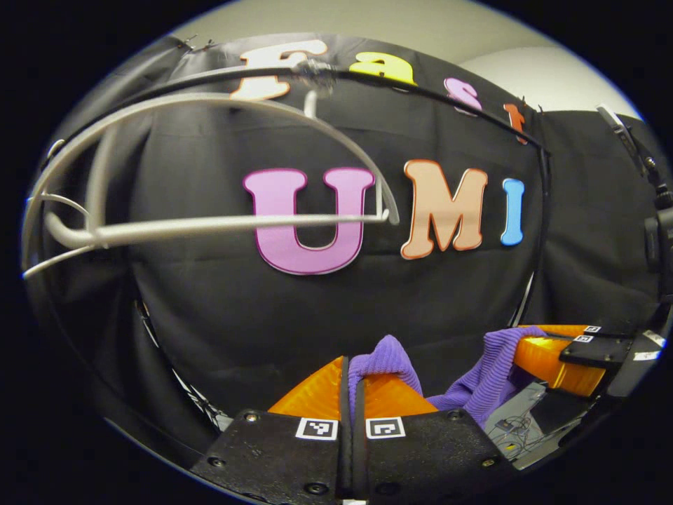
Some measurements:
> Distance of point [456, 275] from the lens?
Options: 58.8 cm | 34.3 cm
58.8 cm
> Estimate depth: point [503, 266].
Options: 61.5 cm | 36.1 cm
61.5 cm
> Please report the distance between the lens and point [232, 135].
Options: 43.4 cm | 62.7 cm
43.4 cm
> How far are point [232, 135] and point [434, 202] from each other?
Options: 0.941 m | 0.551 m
0.551 m
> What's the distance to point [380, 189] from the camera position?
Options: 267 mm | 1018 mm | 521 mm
267 mm
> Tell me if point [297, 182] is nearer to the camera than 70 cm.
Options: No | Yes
Yes
